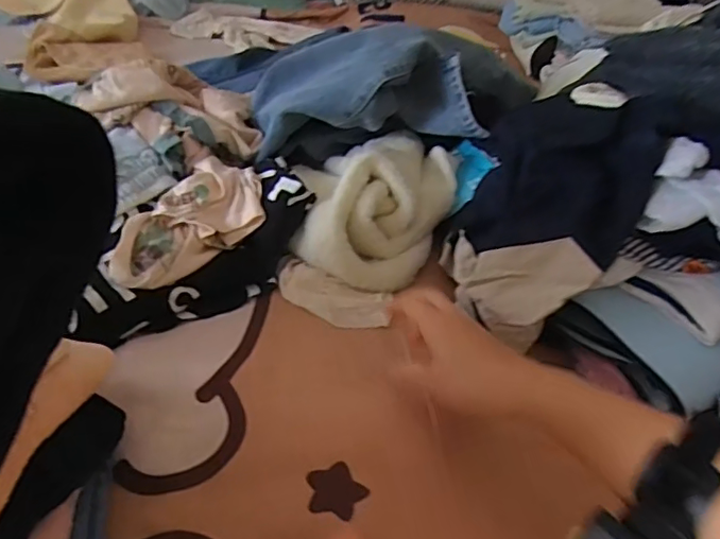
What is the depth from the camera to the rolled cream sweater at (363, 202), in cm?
67.3
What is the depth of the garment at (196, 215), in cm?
58.2
